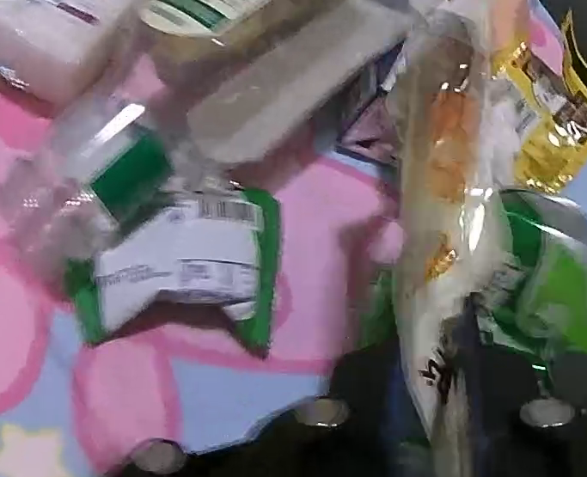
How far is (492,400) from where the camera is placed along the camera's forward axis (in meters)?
0.084

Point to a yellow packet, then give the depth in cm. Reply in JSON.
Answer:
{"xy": [564, 116], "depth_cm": 26.3}

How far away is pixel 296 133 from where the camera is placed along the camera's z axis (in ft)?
0.807

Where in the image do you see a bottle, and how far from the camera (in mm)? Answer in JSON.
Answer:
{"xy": [126, 174], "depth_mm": 162}

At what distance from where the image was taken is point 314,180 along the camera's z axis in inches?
9.40

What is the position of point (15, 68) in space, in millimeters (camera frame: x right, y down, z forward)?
(-117, -62, 186)

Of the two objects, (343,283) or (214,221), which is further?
(343,283)

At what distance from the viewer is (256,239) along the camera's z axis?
18.8 cm

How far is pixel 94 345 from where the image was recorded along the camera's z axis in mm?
175

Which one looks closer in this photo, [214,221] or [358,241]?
[214,221]

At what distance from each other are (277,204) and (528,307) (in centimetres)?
10.3

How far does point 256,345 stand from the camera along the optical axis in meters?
0.182

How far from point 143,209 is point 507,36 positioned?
0.689 ft

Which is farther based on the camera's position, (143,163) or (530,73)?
(530,73)

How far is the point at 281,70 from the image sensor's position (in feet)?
0.696

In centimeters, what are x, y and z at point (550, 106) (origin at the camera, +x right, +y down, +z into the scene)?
(14.2, -7.4, 26.3)

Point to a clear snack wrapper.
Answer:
[447,134]

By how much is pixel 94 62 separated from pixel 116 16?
2.0 centimetres

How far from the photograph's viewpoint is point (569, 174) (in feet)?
0.865

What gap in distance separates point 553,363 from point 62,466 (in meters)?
0.168
